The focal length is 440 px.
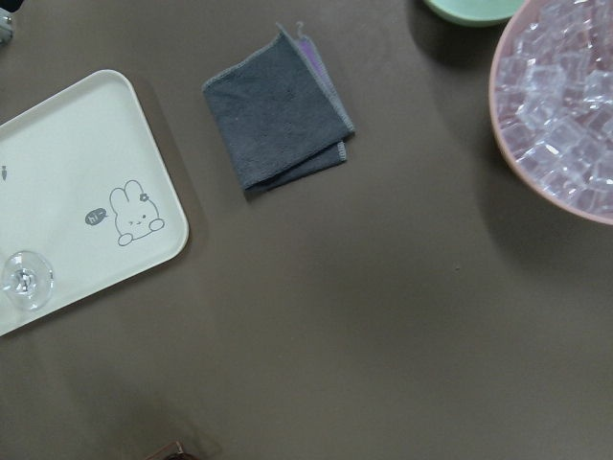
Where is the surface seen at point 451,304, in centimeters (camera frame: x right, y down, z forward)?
(13.7, 7.2, 42.2)

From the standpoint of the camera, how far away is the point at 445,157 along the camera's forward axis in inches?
16.59

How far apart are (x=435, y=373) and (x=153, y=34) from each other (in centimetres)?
45.7

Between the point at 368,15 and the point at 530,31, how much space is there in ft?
0.53

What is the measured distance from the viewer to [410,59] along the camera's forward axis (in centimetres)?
42.6

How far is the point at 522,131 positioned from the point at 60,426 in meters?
0.57

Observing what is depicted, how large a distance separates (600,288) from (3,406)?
65.7cm

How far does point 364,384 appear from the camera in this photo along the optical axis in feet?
1.44

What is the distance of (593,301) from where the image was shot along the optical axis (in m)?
0.40

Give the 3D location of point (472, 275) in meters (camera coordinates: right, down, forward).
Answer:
(0.156, 0.044, 0.418)

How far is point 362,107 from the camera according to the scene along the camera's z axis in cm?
43.6

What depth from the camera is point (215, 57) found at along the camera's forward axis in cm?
46.5

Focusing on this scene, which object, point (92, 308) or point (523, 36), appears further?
point (92, 308)

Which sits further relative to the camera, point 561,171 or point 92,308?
point 92,308

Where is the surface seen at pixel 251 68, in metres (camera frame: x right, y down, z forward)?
(-0.057, -0.162, 0.448)

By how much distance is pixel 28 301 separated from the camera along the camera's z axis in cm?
51.0

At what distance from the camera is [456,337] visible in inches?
16.60

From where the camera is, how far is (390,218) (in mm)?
433

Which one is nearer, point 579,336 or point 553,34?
point 553,34

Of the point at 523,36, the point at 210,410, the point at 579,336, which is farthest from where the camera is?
the point at 210,410

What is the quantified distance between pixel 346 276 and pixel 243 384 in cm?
15.8

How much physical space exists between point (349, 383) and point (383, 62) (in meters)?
0.32

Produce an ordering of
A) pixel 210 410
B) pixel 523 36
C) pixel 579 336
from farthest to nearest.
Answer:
pixel 210 410, pixel 579 336, pixel 523 36
